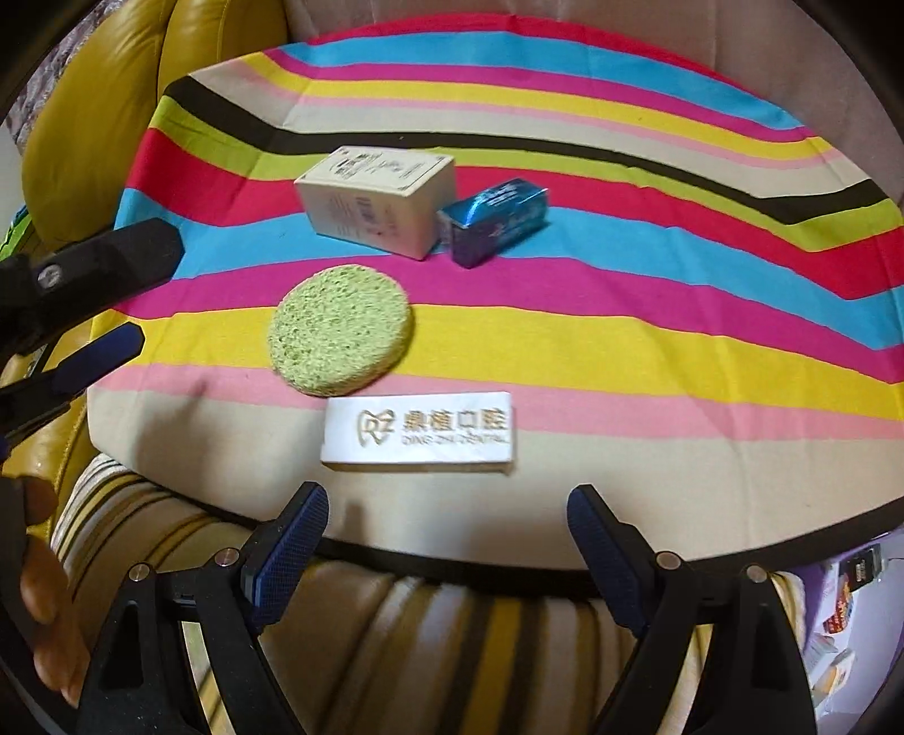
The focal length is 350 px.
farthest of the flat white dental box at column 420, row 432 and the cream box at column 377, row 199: The cream box
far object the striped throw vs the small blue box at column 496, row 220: The small blue box
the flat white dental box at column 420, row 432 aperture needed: 1.2 inches
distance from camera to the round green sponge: 6.6 inches
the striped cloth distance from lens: 6.6 inches
